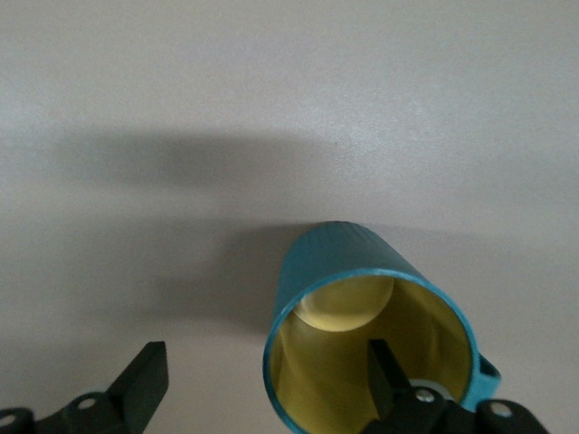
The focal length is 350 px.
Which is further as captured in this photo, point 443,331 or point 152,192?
point 152,192

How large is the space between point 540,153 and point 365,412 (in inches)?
7.11

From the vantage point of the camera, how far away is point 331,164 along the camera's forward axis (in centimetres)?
21.1

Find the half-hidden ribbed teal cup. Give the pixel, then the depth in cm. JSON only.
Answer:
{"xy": [362, 299], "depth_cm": 22.5}

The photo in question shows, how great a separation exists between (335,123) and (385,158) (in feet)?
0.122

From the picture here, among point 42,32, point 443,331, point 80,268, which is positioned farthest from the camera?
point 80,268

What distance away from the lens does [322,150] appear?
0.688 ft

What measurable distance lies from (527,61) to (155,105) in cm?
21.7

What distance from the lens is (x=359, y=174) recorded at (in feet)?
0.697

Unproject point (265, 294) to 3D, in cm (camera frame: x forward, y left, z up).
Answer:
(22.9, 1.7, -4.9)

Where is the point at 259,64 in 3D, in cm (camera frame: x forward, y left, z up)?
(20.0, 1.9, 8.8)

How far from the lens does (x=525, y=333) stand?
233 mm

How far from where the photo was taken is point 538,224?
0.218 meters

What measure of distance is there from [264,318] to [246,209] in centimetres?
7.4

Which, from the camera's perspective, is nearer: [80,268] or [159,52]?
[159,52]

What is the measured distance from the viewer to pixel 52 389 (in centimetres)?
24.3

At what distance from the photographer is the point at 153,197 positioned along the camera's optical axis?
21.6cm

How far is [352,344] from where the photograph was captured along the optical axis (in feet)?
0.703
